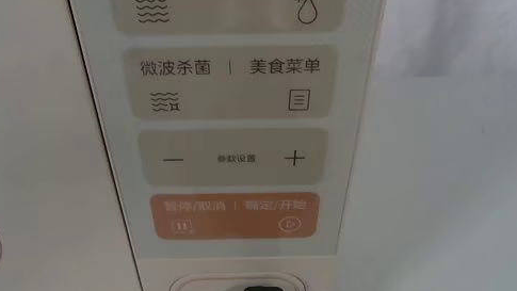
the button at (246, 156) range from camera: 0.134 m.
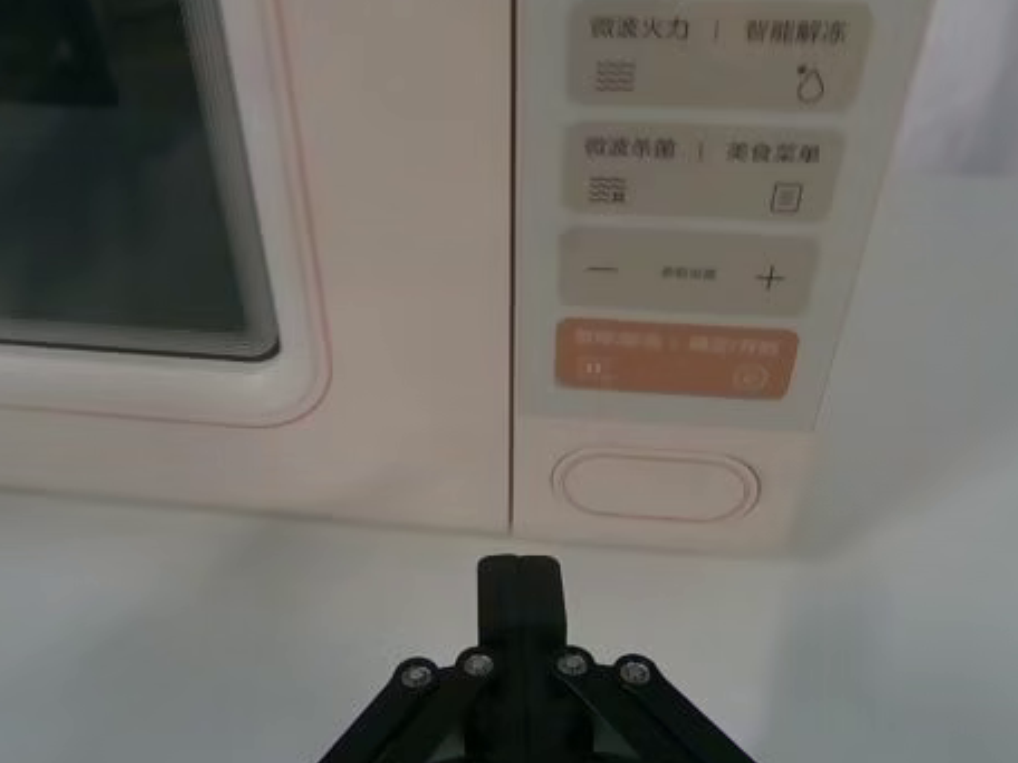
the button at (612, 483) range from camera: 0.250 m.
